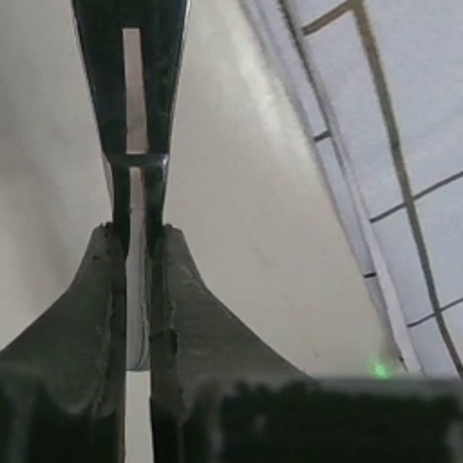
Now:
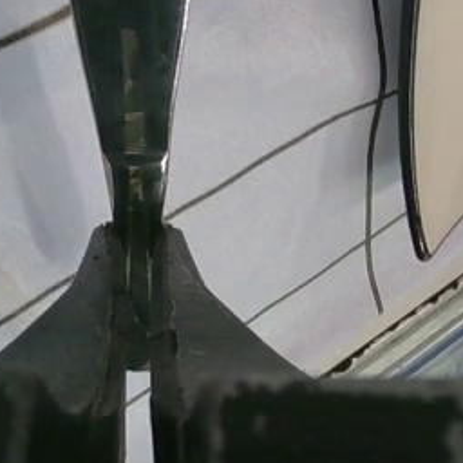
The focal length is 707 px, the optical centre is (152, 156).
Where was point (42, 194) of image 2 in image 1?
out of view
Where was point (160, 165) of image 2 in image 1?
moved
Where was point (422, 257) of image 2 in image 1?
out of view
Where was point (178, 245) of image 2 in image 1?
on the gripper
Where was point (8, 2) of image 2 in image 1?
out of view
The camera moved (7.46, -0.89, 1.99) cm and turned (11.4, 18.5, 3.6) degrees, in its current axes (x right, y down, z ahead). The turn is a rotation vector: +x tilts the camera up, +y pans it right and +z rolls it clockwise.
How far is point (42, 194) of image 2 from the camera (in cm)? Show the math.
Match in image 1: out of view, so can't triangulate
Estimated depth ≈ 17.9 cm
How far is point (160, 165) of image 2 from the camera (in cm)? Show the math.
Match in image 1: it moved, so can't triangulate
Estimated depth ≈ 11.9 cm
